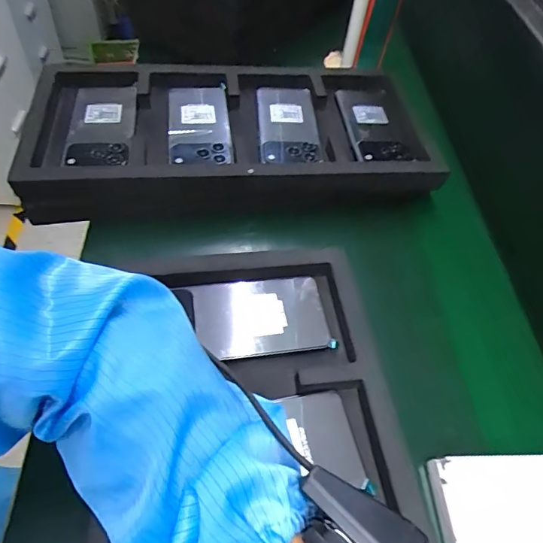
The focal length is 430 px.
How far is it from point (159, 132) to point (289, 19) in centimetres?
64.3

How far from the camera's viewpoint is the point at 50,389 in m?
0.22

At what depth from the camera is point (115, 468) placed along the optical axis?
0.23 meters

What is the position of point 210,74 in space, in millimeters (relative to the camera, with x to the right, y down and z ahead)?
(-92, -296, 643)

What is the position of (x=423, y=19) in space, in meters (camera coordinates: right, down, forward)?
(0.246, -0.408, 0.697)

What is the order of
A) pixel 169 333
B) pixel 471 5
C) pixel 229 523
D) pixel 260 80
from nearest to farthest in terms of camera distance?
pixel 229 523
pixel 169 333
pixel 260 80
pixel 471 5

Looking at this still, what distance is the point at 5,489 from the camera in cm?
45.0

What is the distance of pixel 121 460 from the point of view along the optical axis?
0.23 m

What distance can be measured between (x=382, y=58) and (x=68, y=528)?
2.522 ft

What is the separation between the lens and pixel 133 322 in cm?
26.0

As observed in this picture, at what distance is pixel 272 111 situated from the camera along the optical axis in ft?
1.98

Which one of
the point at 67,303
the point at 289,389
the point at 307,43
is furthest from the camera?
the point at 307,43

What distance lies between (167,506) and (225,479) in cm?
3.7

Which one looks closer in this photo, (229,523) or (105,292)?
(229,523)

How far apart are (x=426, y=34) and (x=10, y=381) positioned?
79.1cm

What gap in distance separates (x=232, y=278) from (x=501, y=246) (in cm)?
53.4

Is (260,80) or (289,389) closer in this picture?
(289,389)

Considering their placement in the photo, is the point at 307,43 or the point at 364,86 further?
the point at 307,43

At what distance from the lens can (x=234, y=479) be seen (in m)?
0.22

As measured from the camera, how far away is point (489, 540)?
0.32 m

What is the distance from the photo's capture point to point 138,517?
0.23 meters

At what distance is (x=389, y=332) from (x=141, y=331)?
0.807ft

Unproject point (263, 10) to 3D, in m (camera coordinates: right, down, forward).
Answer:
(-0.017, -0.554, 0.914)
